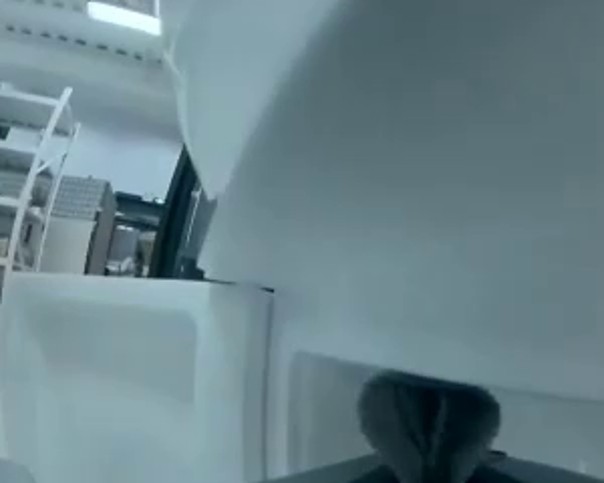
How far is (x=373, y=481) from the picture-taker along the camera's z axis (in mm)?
65

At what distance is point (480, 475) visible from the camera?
5.6 centimetres

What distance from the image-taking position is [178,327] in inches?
7.09

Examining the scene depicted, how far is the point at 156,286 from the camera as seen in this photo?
18.9 cm
